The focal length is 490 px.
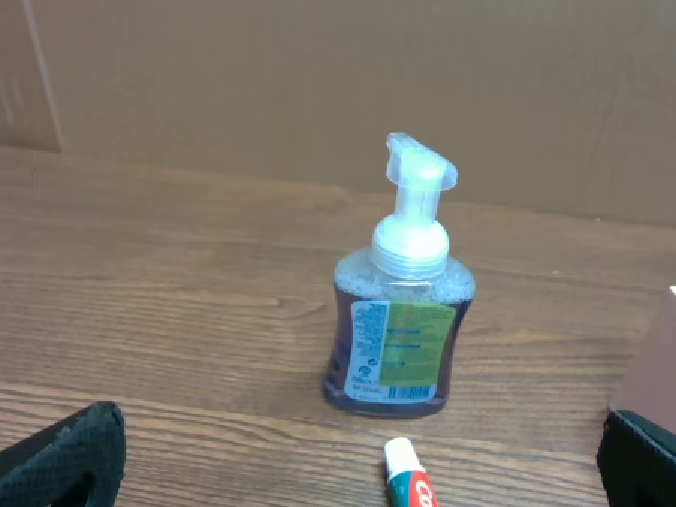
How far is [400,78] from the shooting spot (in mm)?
543

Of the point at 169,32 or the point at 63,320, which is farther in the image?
the point at 169,32

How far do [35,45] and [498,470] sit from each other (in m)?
0.646

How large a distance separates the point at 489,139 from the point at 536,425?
14.11 inches

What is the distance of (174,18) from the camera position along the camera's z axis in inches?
21.25

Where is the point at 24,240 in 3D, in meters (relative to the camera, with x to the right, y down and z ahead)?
(-0.292, -0.013, 0.468)

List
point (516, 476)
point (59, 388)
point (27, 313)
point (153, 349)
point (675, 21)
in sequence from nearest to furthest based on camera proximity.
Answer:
point (516, 476) → point (59, 388) → point (153, 349) → point (27, 313) → point (675, 21)

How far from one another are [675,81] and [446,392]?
454 millimetres

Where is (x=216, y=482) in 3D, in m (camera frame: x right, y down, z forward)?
(-0.066, 0.125, 0.267)

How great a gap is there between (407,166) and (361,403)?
0.153 meters

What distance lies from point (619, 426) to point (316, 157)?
545 mm

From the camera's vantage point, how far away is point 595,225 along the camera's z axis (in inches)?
22.89

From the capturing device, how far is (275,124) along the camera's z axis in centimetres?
58.9

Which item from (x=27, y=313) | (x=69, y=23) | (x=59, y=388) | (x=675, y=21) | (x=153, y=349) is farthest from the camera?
(x=69, y=23)

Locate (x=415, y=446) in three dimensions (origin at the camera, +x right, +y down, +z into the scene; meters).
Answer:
(0.047, 0.118, 0.294)

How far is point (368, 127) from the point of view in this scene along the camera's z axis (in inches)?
22.68

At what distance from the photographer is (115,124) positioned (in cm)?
61.4

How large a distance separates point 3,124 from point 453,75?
562 millimetres

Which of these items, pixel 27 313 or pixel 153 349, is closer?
pixel 153 349

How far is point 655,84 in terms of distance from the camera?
0.512 meters

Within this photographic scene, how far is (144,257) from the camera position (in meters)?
0.456

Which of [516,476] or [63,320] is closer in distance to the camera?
[516,476]

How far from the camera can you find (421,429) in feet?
0.998
